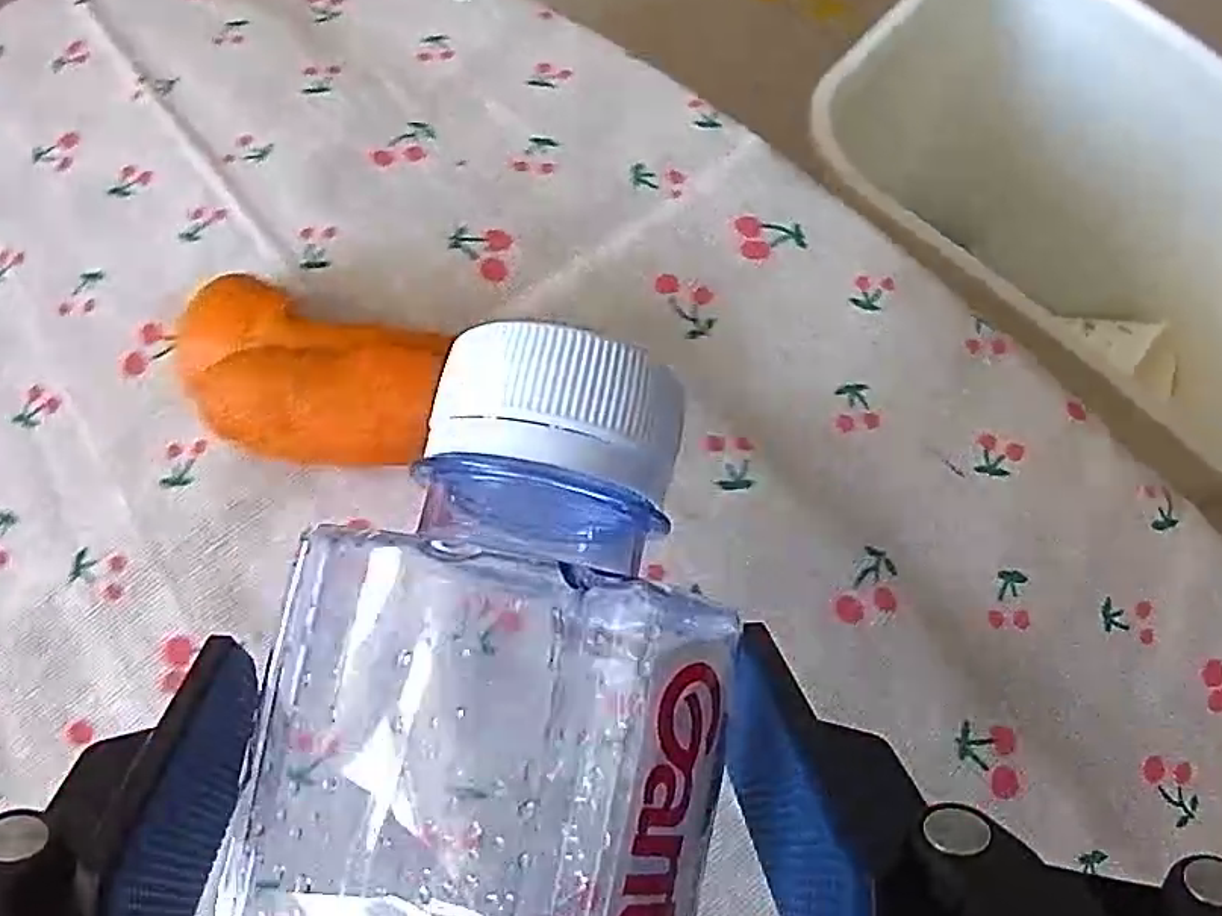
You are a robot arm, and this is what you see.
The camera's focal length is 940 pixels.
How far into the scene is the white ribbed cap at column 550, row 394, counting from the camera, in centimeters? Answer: 10.0 centimeters
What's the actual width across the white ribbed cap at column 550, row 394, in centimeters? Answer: 1.5 centimeters
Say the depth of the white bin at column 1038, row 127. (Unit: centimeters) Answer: 40.7 centimeters
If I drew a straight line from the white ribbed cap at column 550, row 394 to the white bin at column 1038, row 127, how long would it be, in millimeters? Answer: 441 millimeters
